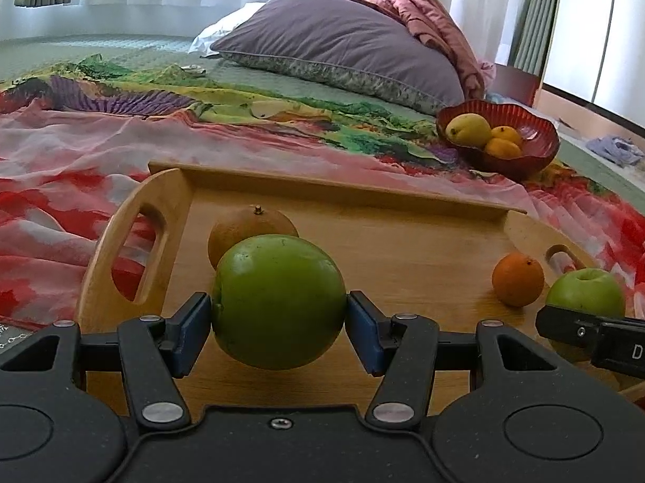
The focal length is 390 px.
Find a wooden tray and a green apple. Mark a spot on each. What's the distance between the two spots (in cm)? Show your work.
Wooden tray: at (387, 251), depth ~ 28.2 cm
Green apple: at (278, 301), depth ~ 13.1 cm
Offset across the image ~ 7.9 cm
Depth offset = 28.2 - 13.1 = 15.1 cm
Total distance = sqrt(offset across the image**2 + depth offset**2) = sqrt(7.9**2 + 15.1**2) = 17.0 cm
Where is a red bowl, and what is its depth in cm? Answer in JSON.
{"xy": [529, 136], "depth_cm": 56.8}
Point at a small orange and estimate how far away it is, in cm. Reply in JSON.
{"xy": [518, 279], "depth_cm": 23.0}
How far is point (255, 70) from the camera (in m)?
0.971
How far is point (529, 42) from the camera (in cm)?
144.6
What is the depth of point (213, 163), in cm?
38.7
